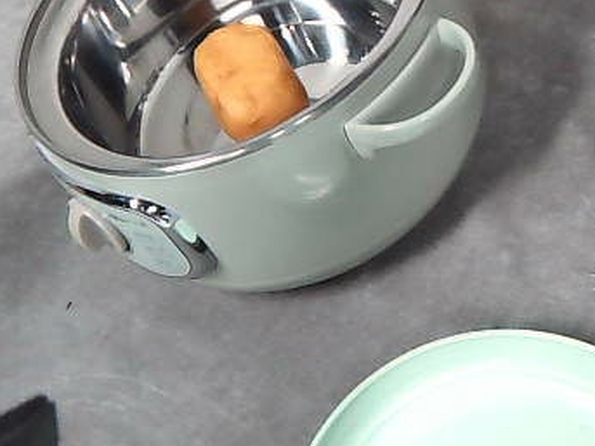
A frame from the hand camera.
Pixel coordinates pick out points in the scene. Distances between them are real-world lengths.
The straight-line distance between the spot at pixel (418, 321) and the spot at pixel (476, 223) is 2.7 inches.
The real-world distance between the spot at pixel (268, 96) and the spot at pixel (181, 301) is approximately 5.7 inches.
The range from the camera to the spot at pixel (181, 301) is 19.3 inches.
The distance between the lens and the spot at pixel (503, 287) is 16.3 inches.
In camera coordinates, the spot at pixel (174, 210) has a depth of 14.9 inches.
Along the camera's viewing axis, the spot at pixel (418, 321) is 16.6 inches out.
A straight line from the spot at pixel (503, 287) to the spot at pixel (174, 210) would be 7.0 inches long.
